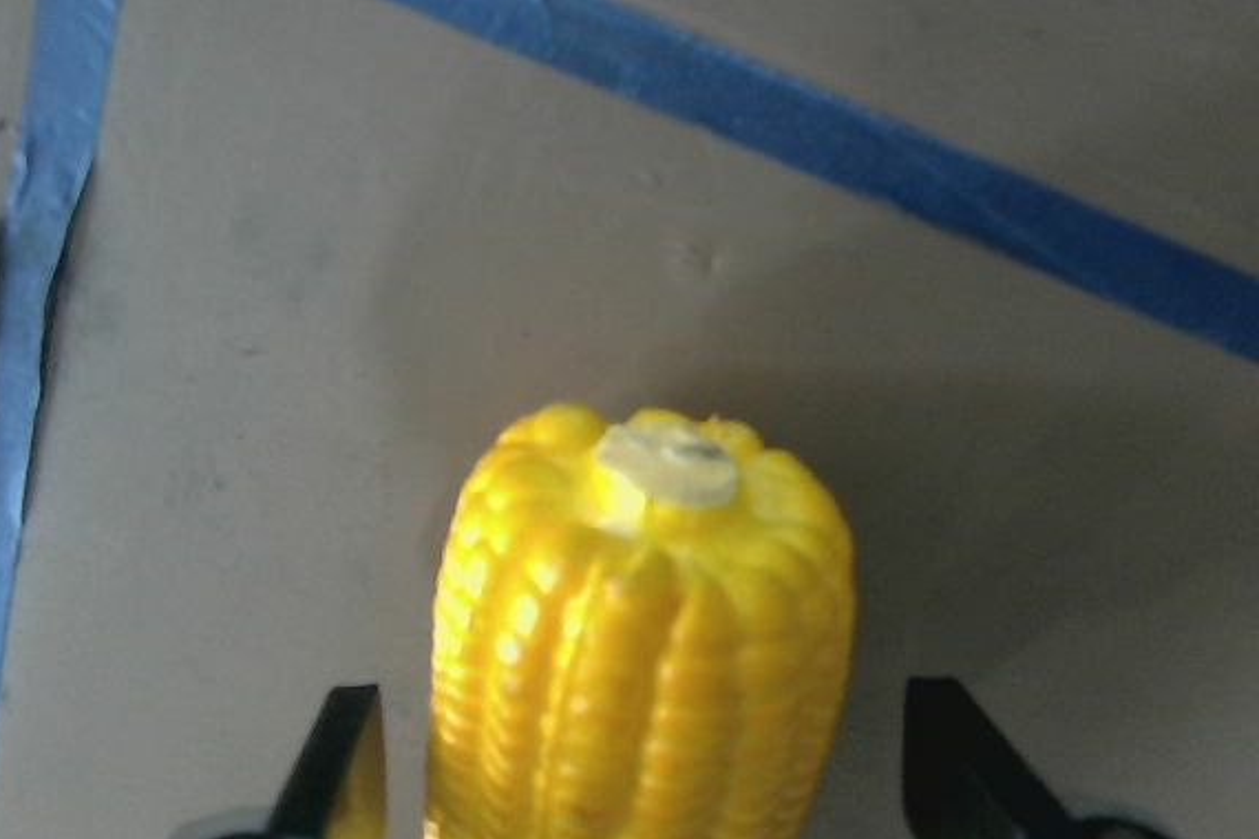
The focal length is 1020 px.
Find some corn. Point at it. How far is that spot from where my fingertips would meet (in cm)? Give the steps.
Where the fingertips would meet: pixel (637, 721), depth ≈ 16.0 cm
Corn: pixel (648, 603), depth ≈ 10.4 cm
Forward = object depth - fingertip depth = 10.4 - 16.0 = -5.6 cm
Right of the fingertips ≈ -0.3 cm
Down from the fingertips ≈ -3.3 cm
Distance = sqrt(forward^2 + right^2 + down^2) = sqrt((-5.6)^2 + (-0.3)^2 + (-3.3)^2) = 6.5 cm
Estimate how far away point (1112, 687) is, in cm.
15.7
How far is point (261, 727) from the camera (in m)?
0.180
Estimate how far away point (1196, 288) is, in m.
0.127
